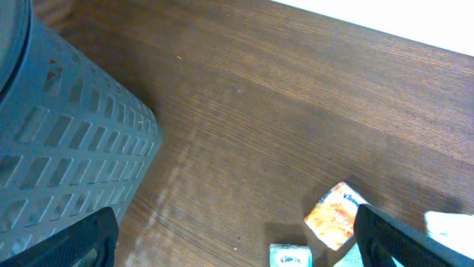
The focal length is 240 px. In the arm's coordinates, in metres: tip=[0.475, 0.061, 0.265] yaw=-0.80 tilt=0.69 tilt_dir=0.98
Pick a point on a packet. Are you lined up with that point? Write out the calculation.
Packet: pixel (329, 219)
Where the gripper would land if it went straight down: (267, 195)
Error right in the picture ≈ 0.082 m
Error up in the picture ≈ -0.030 m
Picture right, in the arm's axes = (cos(yaw), sin(yaw)) = (cos(-0.80), sin(-0.80)) = (0.697, -0.717)
Picture up, in the arm's axes = (-sin(yaw), cos(yaw)) = (0.717, 0.697)
Move = error right × picture right + error up × picture up = 0.082 × (0.697, -0.717) + (-0.030) × (0.717, 0.697) = (0.036, -0.080) m
New position = tip + move = (0.475, 0.061) + (0.036, -0.080) = (0.511, -0.019) m
Distance to move = √(0.036² + (-0.080)²) = 0.088 m
Lined up (within 0.02 m)? 0.088 ≥ 0.02, so no
